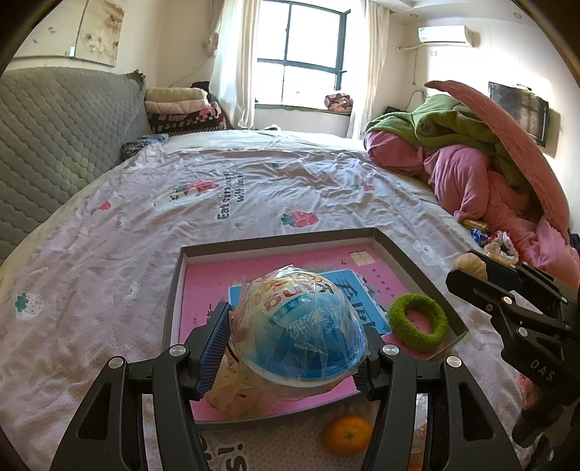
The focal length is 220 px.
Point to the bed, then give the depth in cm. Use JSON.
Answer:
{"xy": [144, 225], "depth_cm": 35.6}

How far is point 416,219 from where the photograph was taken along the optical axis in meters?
0.47

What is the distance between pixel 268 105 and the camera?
233.1 centimetres

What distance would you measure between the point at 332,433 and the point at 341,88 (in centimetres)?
391.9

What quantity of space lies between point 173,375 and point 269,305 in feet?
0.14

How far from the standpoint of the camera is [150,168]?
615 mm

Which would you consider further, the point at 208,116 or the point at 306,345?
the point at 208,116

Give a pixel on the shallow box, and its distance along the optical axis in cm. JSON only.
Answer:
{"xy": [388, 240], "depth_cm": 32.4}

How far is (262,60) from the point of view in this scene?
2396mm

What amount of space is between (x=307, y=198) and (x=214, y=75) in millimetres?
2380

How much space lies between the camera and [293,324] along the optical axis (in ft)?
0.23

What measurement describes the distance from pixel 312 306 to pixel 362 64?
3.33 meters

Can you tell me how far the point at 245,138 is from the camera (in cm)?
114.8

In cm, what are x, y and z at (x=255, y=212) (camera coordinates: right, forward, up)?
(-6.1, 42.8, 7.0)

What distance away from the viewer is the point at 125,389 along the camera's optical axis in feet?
0.16

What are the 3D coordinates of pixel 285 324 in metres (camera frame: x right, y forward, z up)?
(0.000, 0.069, -0.024)

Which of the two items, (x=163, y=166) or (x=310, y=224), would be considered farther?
(x=163, y=166)

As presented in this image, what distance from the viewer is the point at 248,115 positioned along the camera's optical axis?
2175mm

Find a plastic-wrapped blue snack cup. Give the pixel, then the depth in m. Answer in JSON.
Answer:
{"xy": [304, 326], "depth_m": 0.068}

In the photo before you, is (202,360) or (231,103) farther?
(231,103)
